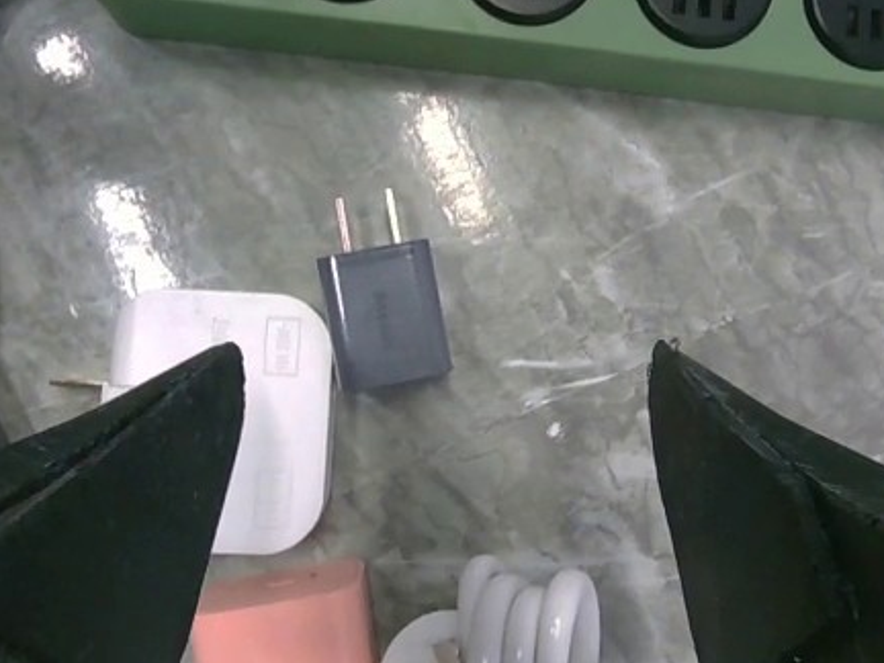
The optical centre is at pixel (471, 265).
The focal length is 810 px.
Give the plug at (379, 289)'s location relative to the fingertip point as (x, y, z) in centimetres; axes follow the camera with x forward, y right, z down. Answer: (4.3, -1.6, -1.3)
